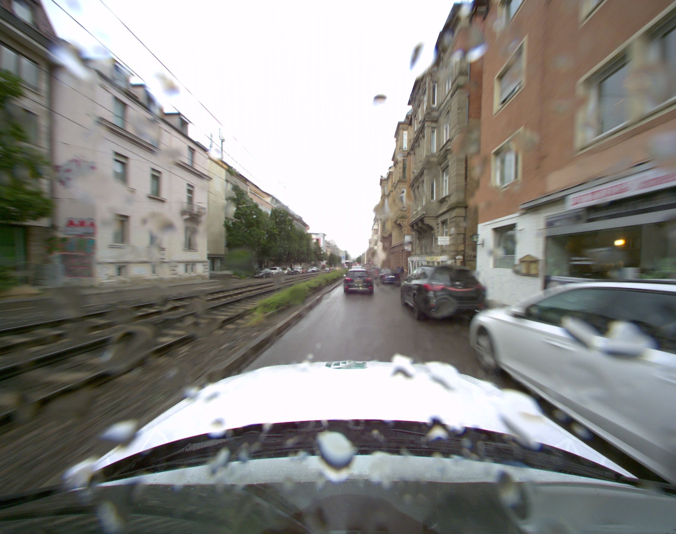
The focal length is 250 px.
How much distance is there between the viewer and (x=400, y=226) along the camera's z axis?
33584 millimetres

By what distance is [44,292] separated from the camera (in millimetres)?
12431

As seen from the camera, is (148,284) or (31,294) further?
(148,284)

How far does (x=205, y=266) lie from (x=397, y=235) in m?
25.9

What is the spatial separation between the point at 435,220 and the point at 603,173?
12.9 metres

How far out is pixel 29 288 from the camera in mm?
12127

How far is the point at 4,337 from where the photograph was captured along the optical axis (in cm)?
490

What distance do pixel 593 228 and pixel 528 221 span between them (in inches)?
93.5

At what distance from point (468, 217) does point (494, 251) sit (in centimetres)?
470

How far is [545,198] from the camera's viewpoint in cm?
750

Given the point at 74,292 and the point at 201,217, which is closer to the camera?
the point at 74,292

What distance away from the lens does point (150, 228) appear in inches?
847

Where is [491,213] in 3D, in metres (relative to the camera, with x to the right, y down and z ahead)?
(6.52, -2.24, 11.12)

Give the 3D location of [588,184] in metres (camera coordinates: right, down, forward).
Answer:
(5.90, -1.93, 6.08)

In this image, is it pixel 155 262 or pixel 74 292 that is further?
pixel 155 262

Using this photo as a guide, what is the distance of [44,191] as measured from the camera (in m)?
12.0

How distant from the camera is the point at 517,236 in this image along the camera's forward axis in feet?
30.1

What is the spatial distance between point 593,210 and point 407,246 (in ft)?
67.1

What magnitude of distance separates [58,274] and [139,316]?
612 inches

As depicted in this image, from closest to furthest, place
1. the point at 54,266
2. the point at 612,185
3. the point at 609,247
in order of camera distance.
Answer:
the point at 612,185, the point at 609,247, the point at 54,266

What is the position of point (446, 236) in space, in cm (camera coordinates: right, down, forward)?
(650, -181, 1580)

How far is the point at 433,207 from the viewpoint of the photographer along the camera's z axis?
18.6 metres

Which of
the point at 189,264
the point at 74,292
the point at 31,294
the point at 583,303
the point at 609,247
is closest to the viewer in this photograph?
the point at 583,303
